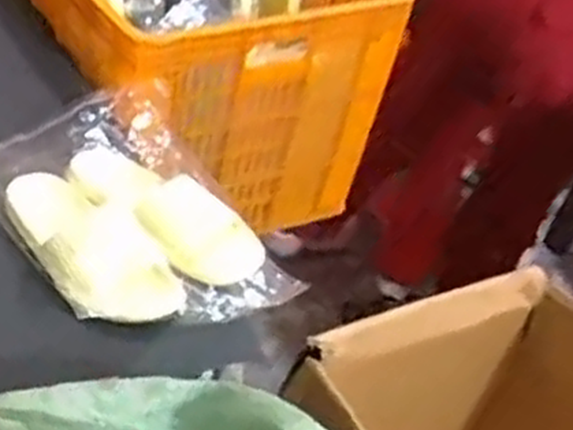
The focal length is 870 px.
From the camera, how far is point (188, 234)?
1.009 metres

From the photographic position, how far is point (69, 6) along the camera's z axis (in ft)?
4.550

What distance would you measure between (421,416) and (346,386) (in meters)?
0.132

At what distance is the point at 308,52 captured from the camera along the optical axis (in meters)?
1.466

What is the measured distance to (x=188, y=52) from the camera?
1.244m

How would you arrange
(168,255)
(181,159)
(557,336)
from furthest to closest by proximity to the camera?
(557,336), (181,159), (168,255)

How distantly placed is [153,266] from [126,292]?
5.0cm

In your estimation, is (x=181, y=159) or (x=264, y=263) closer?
(x=264, y=263)

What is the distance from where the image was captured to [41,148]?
113.0 cm

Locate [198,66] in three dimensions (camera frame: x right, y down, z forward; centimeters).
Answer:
(-13.1, -21.5, 129.0)

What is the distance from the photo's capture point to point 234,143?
58.66 inches

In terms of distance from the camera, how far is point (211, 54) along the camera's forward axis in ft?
4.229

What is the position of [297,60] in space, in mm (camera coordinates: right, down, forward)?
(9, -242, 1448)

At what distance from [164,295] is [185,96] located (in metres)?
0.430

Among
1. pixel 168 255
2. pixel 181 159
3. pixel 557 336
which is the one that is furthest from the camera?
pixel 557 336

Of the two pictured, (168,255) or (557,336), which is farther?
(557,336)

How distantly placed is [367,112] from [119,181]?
69.7 centimetres

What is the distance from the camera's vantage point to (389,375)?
1.365 metres

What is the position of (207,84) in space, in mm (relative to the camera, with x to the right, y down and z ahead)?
(-123, -195, 1329)

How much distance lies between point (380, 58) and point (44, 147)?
648 mm

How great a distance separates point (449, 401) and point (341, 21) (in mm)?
615

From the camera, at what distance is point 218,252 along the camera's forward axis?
1014mm
